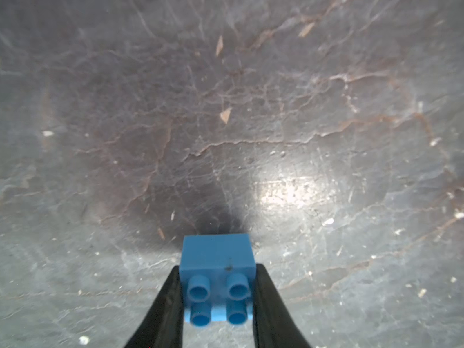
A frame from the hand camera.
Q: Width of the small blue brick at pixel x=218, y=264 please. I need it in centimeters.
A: 3.2 centimeters
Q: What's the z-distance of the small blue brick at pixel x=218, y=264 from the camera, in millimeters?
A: 83 millimeters
